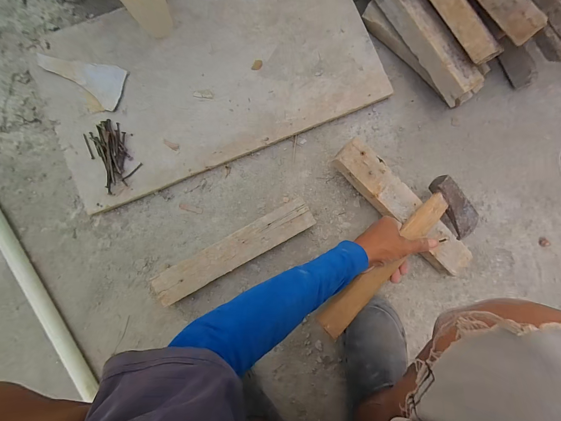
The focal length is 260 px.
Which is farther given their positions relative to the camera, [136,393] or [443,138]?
[443,138]

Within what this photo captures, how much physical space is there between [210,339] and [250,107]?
40.6 centimetres

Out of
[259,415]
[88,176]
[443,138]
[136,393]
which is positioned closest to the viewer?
[136,393]

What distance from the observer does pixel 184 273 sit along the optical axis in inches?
17.74

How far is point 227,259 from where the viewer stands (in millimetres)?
457

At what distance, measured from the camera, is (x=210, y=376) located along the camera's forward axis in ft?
0.739

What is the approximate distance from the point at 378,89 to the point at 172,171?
0.423m

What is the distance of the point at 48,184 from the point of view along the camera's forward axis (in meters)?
0.497

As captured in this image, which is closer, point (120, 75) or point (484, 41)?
point (484, 41)

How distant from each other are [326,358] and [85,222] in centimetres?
51.5

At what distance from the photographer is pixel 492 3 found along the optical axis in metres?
0.395

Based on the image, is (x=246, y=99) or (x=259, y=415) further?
(x=246, y=99)

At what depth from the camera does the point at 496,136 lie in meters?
0.517

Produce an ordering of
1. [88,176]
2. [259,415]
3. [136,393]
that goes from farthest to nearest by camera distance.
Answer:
[88,176] → [259,415] → [136,393]

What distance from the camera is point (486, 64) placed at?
0.509m

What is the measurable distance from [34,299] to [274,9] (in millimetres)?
699

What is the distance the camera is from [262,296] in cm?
29.9

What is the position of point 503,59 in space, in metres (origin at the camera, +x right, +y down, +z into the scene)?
(0.448, -0.302, 0.524)

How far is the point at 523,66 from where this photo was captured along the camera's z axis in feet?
1.649

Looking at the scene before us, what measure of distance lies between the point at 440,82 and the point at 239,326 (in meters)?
0.513

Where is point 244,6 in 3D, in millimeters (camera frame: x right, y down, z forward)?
(-72, -404, 516)

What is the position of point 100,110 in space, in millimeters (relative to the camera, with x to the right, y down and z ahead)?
(-335, -186, 485)

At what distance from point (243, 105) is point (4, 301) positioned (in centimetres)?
57.1
